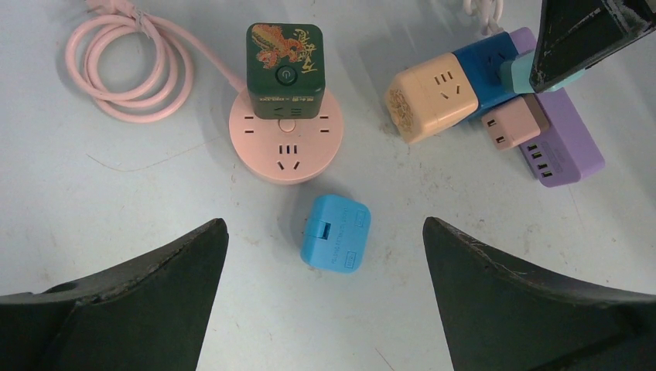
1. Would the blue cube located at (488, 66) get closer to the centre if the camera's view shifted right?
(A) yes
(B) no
(A)
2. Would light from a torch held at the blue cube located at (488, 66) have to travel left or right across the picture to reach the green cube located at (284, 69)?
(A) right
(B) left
(B)
